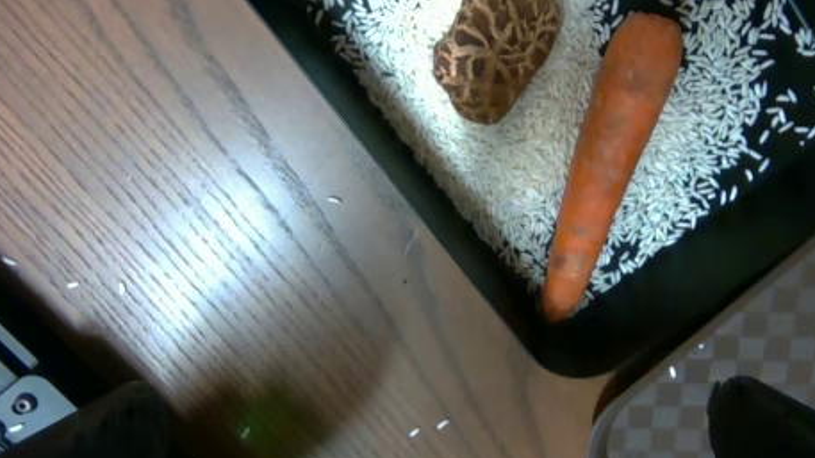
[request] For a two-finger grasp, how wide is the carrot (mm)?
[reply] 25 mm.
[request] how big is the carrot lengthwise
[1] 223 mm
[2] 135 mm
[reply] 2
